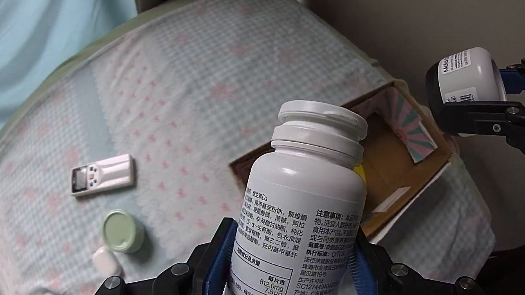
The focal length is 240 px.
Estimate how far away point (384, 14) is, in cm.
58.0
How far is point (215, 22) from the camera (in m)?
0.512
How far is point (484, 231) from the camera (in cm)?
39.9
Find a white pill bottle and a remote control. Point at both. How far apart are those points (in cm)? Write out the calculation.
White pill bottle: pixel (304, 196), depth ≈ 7.7 cm
Remote control: pixel (110, 173), depth ≈ 34.3 cm
Gap in the image plane ≈ 32.6 cm
Depth gap = 34.3 - 7.7 = 26.6 cm
Distance = √(gap in the image plane² + depth gap²) = √(32.6² + 26.6²) = 42.1 cm
